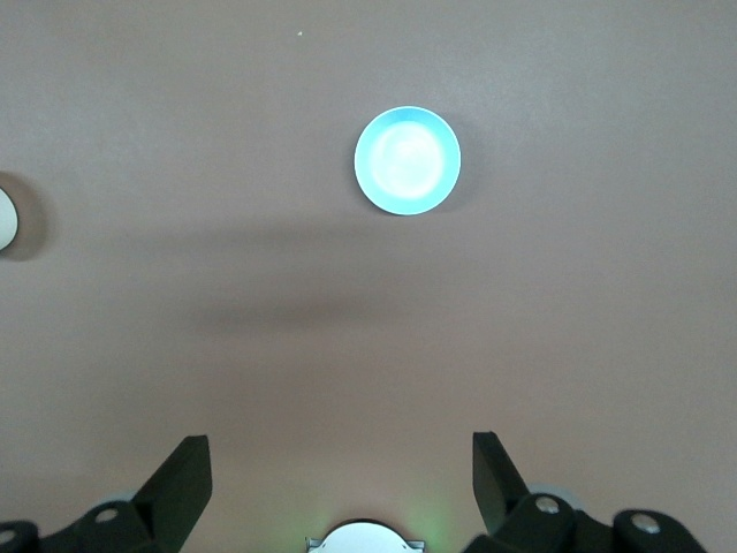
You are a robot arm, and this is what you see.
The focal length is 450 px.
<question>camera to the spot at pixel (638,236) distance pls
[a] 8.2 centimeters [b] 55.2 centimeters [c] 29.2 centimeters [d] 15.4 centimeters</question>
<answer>[b] 55.2 centimeters</answer>
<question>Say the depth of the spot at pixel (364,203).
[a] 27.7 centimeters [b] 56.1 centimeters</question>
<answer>[b] 56.1 centimeters</answer>
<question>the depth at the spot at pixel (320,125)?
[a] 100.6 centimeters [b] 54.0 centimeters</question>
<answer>[b] 54.0 centimeters</answer>
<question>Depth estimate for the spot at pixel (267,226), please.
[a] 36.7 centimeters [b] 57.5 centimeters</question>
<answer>[b] 57.5 centimeters</answer>
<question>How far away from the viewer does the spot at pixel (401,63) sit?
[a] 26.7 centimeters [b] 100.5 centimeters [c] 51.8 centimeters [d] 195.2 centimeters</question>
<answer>[c] 51.8 centimeters</answer>
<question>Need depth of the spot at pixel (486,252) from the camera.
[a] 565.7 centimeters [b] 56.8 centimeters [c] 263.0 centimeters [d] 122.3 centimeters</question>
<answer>[b] 56.8 centimeters</answer>
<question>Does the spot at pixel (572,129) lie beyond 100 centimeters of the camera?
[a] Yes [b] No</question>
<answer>[b] No</answer>
